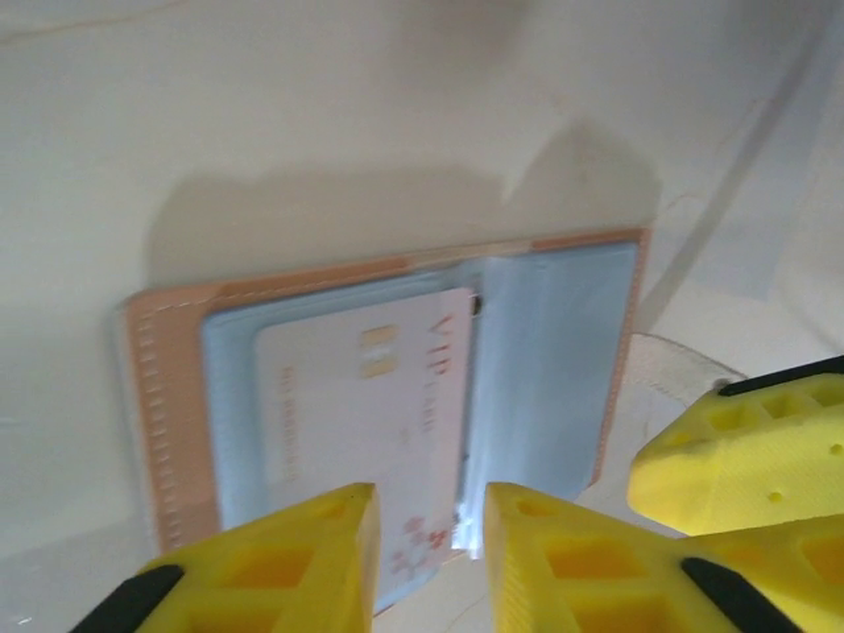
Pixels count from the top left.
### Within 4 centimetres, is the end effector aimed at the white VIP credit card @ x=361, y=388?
Yep.

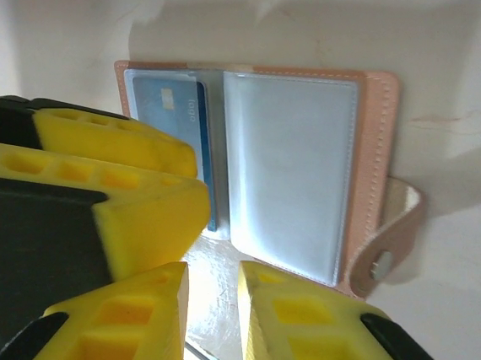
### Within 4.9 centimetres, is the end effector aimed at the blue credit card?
Yep.

